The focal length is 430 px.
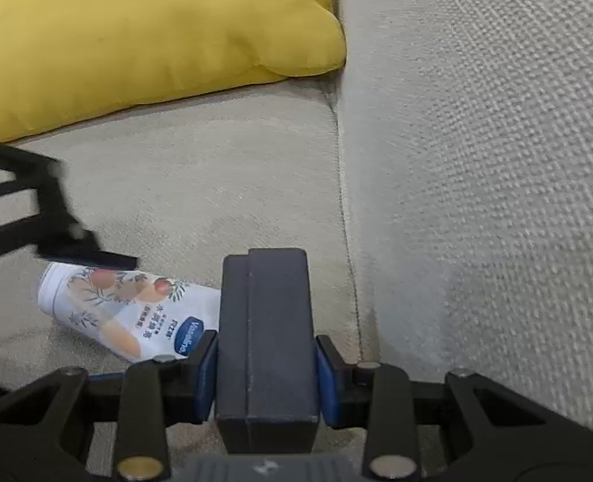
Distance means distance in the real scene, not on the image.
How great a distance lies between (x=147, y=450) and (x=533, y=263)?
9.5cm

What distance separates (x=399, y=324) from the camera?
6.90 inches

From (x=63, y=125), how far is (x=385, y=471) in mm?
417

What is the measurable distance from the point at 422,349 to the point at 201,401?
9.3 cm

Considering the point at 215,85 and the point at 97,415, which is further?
the point at 215,85

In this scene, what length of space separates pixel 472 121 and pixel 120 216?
239 millimetres

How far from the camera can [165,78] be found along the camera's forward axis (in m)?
0.321

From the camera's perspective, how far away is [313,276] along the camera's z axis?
0.251 metres

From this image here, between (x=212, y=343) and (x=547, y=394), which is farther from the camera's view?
(x=212, y=343)

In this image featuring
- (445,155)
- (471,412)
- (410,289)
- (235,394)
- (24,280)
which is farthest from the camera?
(24,280)

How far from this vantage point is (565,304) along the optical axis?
81 millimetres

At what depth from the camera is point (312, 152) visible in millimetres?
303

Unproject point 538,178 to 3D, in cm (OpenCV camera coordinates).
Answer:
(6.1, -1.6, 9.4)

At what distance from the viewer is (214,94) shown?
1.136ft

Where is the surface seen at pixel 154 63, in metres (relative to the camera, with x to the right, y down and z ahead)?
(-0.114, -0.145, 0.311)

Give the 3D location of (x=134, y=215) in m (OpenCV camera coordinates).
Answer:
(-0.112, -0.018, 0.280)

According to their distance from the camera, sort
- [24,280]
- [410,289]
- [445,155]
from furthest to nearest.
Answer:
[24,280], [410,289], [445,155]

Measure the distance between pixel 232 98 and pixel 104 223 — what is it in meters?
0.148

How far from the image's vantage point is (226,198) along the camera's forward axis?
28.2 centimetres

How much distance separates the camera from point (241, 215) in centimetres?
27.4

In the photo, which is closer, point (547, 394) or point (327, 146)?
point (547, 394)

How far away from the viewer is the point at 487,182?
118 millimetres

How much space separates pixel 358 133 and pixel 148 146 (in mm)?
171
